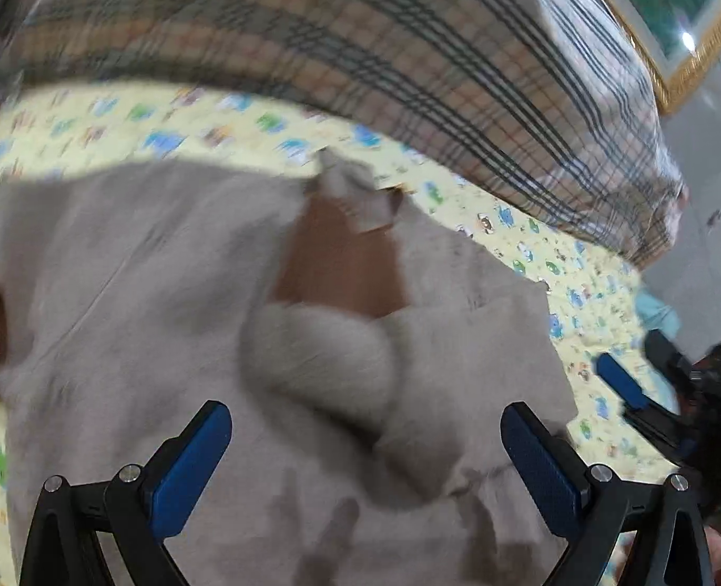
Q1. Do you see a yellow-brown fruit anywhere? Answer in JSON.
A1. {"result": false}

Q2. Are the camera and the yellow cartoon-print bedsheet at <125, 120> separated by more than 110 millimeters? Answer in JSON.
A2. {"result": true}

